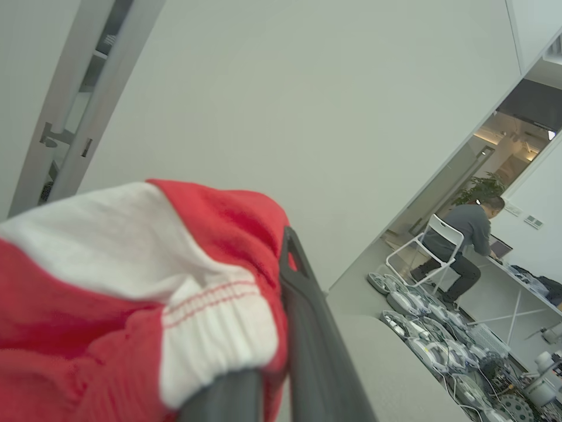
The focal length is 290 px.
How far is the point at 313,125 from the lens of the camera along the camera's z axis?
2.146 ft

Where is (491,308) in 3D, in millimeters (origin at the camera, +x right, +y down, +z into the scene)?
(2013, 928, 2813)

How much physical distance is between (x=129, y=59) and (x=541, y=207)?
3.521m

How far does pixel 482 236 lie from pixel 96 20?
3.051 meters

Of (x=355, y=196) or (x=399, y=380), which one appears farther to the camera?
(x=355, y=196)

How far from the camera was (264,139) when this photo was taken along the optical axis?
615 mm

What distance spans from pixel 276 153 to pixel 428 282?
2686 millimetres

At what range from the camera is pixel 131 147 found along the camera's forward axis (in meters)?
0.493

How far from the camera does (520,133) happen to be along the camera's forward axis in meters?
3.652

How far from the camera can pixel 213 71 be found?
0.486 meters

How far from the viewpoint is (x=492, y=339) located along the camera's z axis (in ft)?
8.125

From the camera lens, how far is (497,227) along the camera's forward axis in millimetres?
2952

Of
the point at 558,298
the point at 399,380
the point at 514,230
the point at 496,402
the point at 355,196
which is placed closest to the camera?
the point at 399,380

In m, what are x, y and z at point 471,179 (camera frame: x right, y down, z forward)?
(2.439, -0.402, 3.780)

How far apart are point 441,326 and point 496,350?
0.686 m

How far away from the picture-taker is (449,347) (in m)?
1.945

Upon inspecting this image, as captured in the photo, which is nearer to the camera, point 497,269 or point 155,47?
point 155,47
